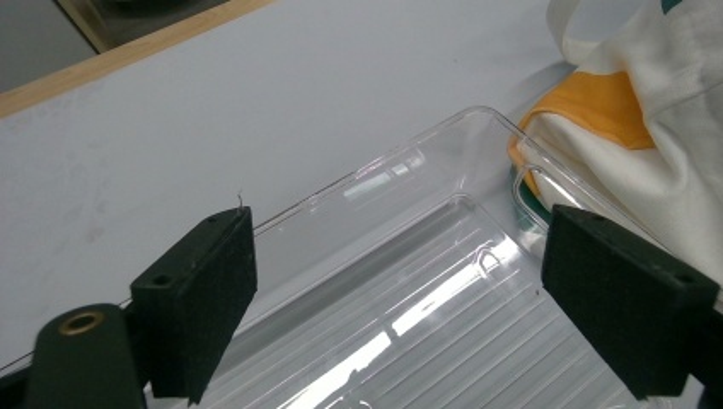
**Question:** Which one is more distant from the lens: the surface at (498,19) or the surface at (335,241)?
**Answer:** The surface at (498,19).

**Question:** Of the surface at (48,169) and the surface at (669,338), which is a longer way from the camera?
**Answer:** The surface at (48,169).

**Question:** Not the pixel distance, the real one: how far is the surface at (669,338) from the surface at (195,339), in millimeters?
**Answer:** 85 millimetres.

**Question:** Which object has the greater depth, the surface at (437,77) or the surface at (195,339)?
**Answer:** The surface at (437,77).

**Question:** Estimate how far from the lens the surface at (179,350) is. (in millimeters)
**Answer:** 66 millimetres.

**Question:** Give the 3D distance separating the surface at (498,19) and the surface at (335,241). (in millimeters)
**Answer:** 266 millimetres.

